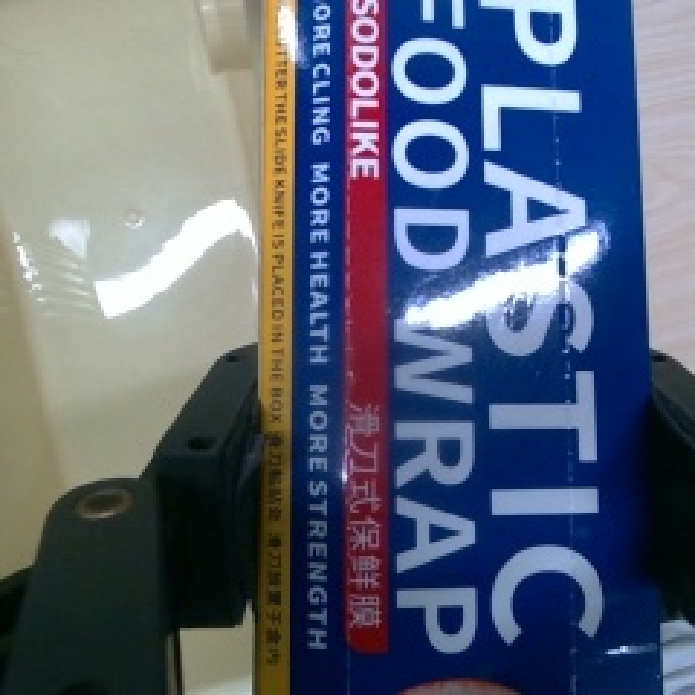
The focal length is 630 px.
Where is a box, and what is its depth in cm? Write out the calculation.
Position in the image: (456, 583)
Edge pixels: (262, 347), (647, 347)
Span in the image = 647 - 262 = 385 px
Physical span ≈ 5.4 cm
Depth = focal length × physical span / span in the image = 630 × 5.4 / 385 = 8.8 cm
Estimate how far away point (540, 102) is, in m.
0.089
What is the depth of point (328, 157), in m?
0.087
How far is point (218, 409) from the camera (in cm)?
8.1
